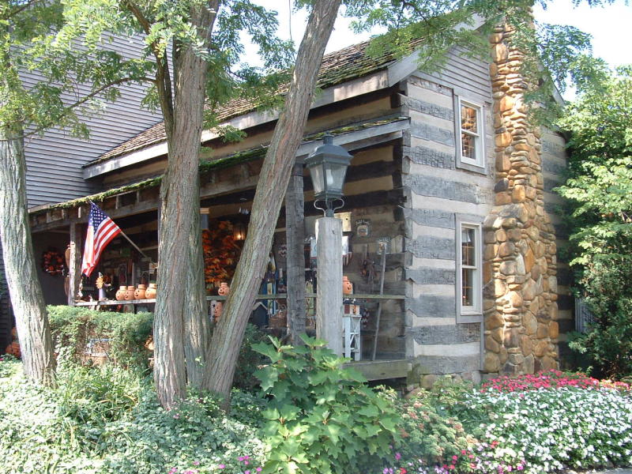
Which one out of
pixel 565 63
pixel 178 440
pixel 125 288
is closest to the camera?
pixel 178 440

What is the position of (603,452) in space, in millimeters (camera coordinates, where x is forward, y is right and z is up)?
(7535, 3489, -2608)

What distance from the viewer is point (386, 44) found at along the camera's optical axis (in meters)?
9.09

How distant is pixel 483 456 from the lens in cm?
658

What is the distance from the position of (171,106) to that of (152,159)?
676cm

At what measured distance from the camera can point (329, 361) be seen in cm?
586

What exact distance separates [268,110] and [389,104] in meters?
1.87

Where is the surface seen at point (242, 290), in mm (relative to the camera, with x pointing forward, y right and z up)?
(6266, -736, -537)

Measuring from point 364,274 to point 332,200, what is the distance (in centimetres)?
335

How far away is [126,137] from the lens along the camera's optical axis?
16016 mm

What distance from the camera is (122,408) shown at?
6816 millimetres

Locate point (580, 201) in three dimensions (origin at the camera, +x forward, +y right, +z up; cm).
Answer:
(1130, 480, 65)

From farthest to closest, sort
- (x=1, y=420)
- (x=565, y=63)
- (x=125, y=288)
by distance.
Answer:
(x=125, y=288), (x=565, y=63), (x=1, y=420)

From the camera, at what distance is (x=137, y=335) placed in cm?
806

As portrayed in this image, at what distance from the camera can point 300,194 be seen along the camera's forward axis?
25.7 feet

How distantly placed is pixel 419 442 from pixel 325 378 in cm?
119

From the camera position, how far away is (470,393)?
7.84 m

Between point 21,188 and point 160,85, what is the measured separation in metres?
2.70

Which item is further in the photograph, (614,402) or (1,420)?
(614,402)

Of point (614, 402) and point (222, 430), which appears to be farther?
point (614, 402)

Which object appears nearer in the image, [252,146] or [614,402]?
[614,402]

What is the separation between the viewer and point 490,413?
7141 mm

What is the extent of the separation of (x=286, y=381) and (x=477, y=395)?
3143mm
